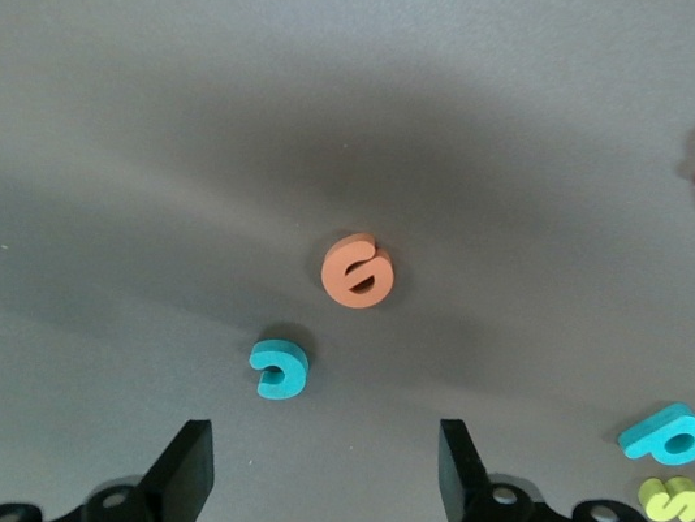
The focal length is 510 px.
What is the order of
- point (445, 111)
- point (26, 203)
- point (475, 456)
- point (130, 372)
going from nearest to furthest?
point (475, 456) → point (445, 111) → point (26, 203) → point (130, 372)

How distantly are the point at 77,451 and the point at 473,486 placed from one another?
0.197 m

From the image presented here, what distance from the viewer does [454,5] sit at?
0.147 m

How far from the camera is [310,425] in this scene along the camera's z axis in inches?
8.69

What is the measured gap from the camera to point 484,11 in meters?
0.147

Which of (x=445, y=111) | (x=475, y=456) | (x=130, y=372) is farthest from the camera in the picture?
(x=130, y=372)

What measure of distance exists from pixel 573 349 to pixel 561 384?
0.017m

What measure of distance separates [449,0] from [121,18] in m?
0.100

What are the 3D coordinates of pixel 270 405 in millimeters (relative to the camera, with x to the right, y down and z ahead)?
(-33, 62, 217)

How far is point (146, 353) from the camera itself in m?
0.208

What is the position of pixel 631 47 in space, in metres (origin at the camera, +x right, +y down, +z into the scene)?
(0.086, -0.065, 0.149)

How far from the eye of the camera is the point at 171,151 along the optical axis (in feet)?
0.560

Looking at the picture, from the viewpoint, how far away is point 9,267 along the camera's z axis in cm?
19.4

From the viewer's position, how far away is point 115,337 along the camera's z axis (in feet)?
0.674

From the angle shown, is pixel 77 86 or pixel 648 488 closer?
pixel 77 86

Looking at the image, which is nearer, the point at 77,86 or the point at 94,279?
the point at 77,86

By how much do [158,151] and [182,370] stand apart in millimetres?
92

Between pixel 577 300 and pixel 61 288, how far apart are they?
197mm

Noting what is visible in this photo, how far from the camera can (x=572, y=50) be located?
150 mm

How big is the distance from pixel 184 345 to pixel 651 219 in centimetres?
18.1

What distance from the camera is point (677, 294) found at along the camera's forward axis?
0.604 ft

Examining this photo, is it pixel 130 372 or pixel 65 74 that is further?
pixel 130 372

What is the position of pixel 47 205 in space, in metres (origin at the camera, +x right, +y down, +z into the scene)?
(-0.108, -0.020, 0.182)
